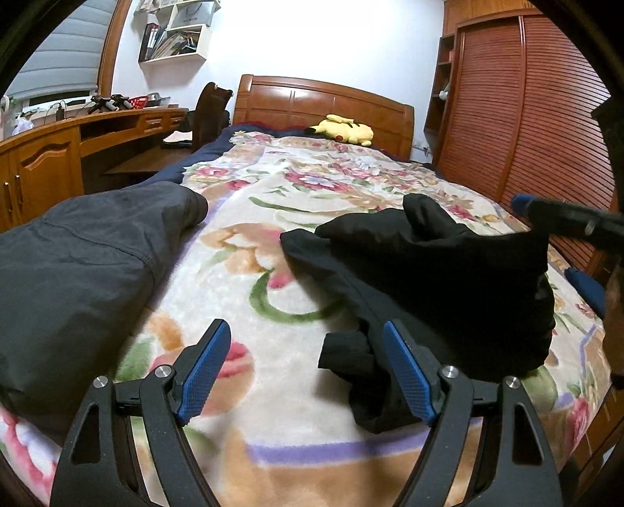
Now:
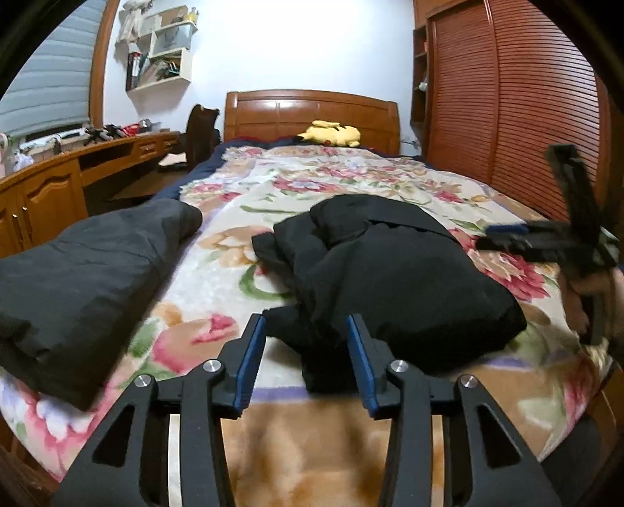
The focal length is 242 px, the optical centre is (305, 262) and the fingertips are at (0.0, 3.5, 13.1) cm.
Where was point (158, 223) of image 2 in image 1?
[158, 213]
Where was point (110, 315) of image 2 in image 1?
[93, 338]
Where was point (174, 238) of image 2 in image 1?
[175, 233]
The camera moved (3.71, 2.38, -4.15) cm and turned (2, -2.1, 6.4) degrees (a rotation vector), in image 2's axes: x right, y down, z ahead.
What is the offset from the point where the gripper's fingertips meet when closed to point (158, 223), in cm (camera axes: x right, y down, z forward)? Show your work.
Match in image 1: (158, 213)
Lens distortion: too large to triangulate
Depth by eye ≈ 27.3 cm
Right of the camera ≈ -19.4 cm
Down from the camera ≈ -5.2 cm
From the fingertips = (right, down, depth) − fingertips = (-19.4, -5.2, 27.3) − (0.0, 3.5, 13.1) = (-19.4, -8.7, 14.2) cm
Is that point where the fingertips would close? no
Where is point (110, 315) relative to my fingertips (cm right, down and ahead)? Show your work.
Match in image 1: (93, 338)
Lens distortion: too large to triangulate
Depth by eye ≈ 15.3 cm
Right of the camera ≈ -16.8 cm
Down from the camera ≈ 4.5 cm
From the fingertips = (right, down, depth) − fingertips = (-16.8, 4.5, 15.3) − (0.0, 3.5, 13.1) = (-16.8, 1.0, 2.2) cm
Is that point where the fingertips would close? no
